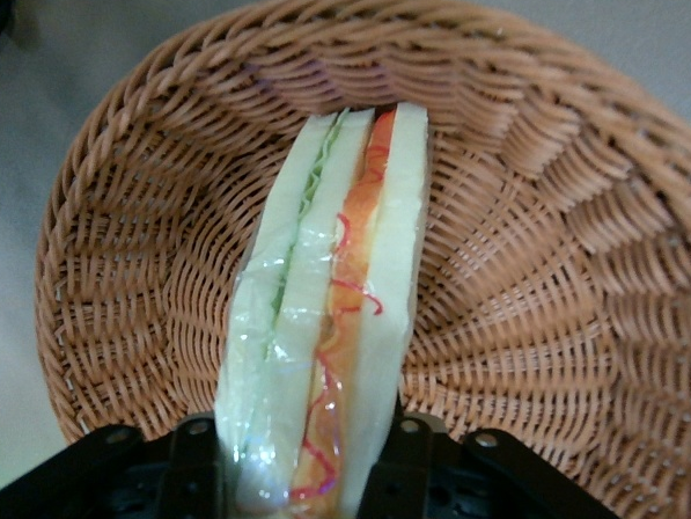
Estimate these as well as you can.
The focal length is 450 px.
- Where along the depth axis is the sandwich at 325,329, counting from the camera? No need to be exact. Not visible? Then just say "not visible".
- Maybe 116 millimetres.
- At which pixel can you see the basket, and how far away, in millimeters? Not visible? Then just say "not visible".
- 538,250, 172 millimetres
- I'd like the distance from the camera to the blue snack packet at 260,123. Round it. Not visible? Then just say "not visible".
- not visible
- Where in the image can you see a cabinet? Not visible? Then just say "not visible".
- not visible
